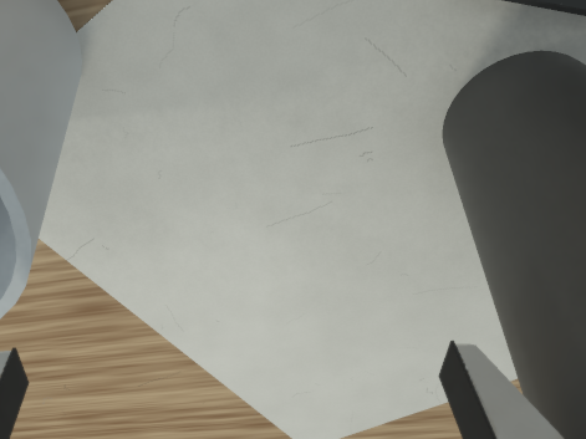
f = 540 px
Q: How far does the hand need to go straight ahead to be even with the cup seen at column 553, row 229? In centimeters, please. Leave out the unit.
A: 1.8
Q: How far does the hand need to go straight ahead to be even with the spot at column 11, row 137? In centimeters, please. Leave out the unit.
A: 2.5
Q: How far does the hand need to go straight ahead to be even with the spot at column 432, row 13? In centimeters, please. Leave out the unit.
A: 9.3
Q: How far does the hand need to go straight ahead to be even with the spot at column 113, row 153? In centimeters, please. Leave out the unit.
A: 10.0
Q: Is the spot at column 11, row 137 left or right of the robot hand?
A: left
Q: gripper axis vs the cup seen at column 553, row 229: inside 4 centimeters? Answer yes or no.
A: No
